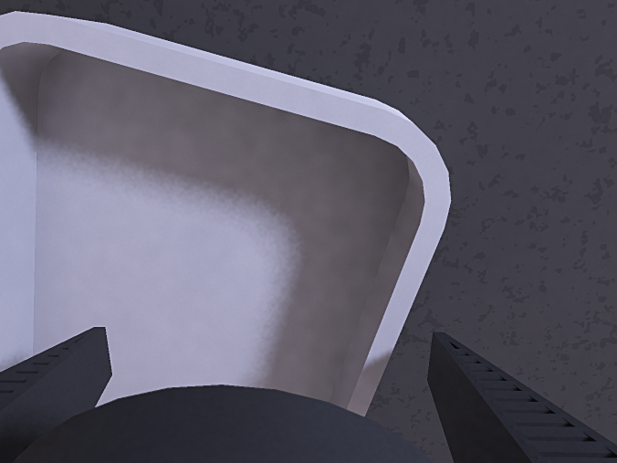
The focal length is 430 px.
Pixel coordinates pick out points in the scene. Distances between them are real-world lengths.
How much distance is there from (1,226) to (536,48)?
6.51 inches

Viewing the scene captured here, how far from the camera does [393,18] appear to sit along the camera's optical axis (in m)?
0.12

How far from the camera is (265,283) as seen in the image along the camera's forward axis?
0.497ft

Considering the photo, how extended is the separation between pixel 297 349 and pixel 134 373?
0.218 feet

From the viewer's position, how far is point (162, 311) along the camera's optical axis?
0.16 metres

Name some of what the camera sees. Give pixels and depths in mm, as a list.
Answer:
- tray (192, 214): 143 mm

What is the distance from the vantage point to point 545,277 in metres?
0.15

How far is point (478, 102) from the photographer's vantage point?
0.13m

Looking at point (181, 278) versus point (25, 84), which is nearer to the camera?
point (25, 84)

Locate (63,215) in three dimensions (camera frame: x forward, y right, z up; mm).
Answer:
(146, -84, 6)

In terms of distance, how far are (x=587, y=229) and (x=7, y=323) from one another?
7.73 inches

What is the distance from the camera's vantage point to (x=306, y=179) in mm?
137

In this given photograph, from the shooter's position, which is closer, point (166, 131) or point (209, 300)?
point (166, 131)

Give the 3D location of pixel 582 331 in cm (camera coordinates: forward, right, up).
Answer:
(15.5, 9.7, -3.5)

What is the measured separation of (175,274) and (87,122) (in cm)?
5.7

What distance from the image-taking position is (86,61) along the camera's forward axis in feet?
0.42

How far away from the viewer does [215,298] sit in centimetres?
15.5

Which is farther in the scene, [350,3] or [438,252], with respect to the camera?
[438,252]
